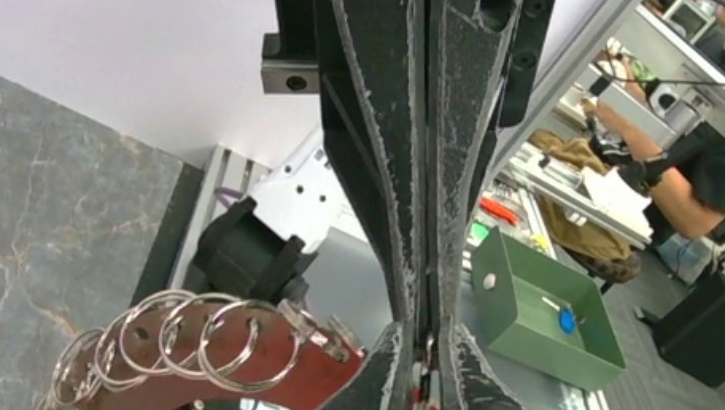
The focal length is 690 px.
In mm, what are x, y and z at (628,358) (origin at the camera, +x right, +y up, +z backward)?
(1152, -664, -2839)

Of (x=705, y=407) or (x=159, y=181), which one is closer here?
(x=159, y=181)

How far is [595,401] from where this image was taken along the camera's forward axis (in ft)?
2.902

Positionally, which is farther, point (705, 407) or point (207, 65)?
point (705, 407)

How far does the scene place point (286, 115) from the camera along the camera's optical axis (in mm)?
836

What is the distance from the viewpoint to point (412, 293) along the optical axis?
0.153m

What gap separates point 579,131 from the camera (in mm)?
1727

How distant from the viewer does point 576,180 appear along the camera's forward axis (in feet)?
4.841

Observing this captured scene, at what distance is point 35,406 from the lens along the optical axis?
0.496 meters

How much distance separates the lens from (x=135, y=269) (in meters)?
0.645

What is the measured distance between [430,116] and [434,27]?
0.73 inches

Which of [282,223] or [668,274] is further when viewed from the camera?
[668,274]

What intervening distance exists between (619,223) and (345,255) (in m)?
0.797

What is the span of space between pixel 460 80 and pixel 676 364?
11.048 feet

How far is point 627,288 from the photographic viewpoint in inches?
135.78

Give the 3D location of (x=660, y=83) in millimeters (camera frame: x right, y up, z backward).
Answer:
(414, 170, -927)

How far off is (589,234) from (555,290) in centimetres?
61.8
